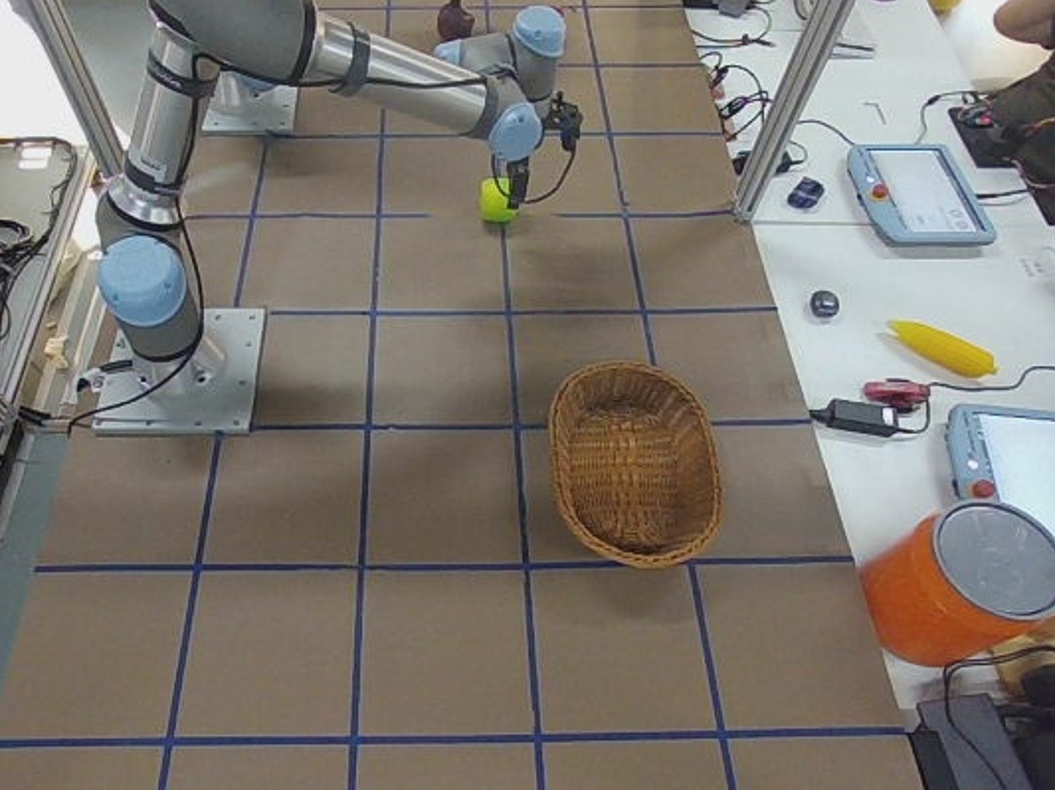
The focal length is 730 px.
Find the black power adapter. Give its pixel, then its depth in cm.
(854, 414), 125.8 cm
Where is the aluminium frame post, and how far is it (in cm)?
(822, 38), 109.9 cm
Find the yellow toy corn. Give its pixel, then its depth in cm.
(959, 357), 129.7 cm
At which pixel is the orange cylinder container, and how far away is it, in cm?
(966, 579), 91.1 cm
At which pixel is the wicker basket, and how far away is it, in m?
(636, 452), 1.133 m
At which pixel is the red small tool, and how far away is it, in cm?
(897, 393), 127.1 cm
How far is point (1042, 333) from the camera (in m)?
1.361
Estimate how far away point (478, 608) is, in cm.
103.2
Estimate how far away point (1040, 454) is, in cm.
120.0
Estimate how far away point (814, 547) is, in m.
1.069
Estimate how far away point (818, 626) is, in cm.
101.0
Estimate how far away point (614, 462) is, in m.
1.123
